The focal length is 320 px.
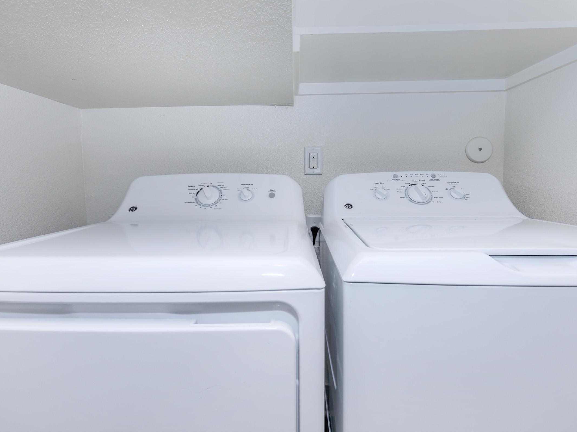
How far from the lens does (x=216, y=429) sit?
509mm

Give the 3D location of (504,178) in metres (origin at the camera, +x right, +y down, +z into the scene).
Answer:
(0.88, -0.15, 1.30)

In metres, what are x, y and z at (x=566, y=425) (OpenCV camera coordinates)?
(0.45, 0.34, 0.51)

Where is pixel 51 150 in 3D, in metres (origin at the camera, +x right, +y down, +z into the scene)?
(-0.85, -0.23, 1.15)

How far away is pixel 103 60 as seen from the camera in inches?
32.8

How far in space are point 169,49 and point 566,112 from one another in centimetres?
116

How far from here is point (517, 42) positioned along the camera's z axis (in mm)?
959

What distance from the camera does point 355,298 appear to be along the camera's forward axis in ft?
1.68

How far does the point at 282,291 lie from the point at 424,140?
1.07m

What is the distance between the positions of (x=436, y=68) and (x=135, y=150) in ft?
3.96

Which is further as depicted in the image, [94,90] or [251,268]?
[94,90]

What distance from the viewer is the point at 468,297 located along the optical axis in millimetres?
499

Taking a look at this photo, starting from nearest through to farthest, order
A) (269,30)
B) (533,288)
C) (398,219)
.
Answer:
(533,288)
(269,30)
(398,219)

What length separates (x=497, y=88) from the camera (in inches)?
49.7

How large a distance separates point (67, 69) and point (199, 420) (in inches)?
37.2

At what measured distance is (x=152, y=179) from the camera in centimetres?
110

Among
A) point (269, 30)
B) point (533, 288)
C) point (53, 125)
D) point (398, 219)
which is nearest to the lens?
point (533, 288)

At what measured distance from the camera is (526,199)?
1170 millimetres

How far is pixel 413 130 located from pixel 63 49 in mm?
1176

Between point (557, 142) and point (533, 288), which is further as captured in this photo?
point (557, 142)

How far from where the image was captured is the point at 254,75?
959 millimetres

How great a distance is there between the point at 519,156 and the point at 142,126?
4.87 ft

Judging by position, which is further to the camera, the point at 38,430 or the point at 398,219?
the point at 398,219
